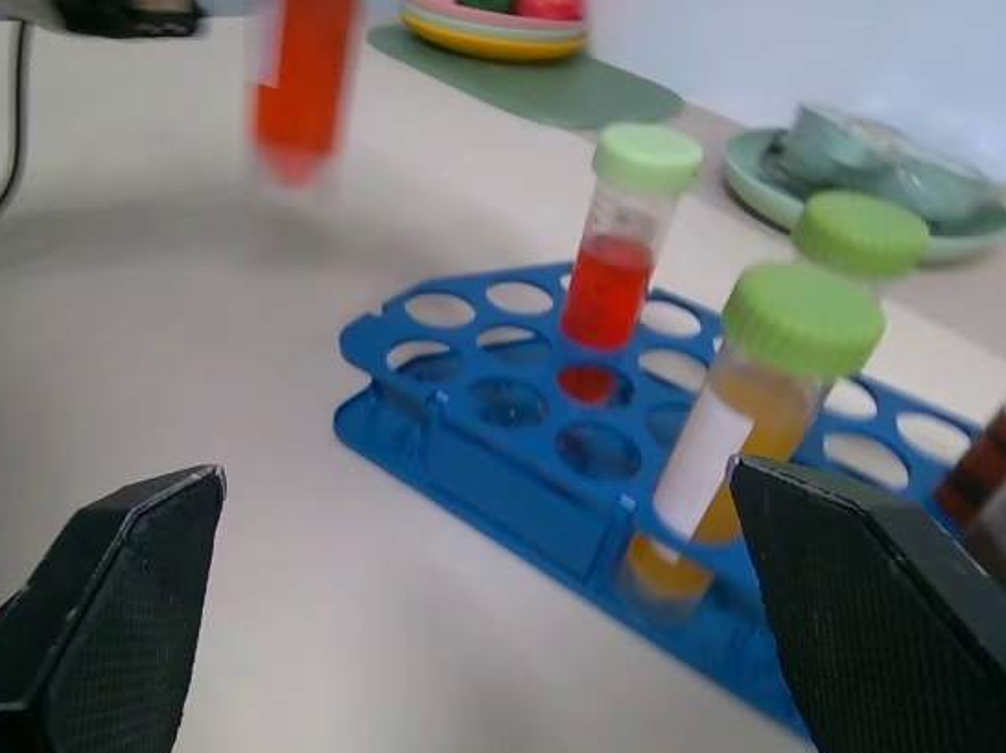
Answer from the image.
[request] Is the green cap at (795, 317) less or more of a hazard to an arm working on the left side of the view than to one on the right?
[reply] less
[request] The green cap at (795, 317) sits toward which compass direction, west or east, if this photo was taken with the camera level and looking south?
[reply] west
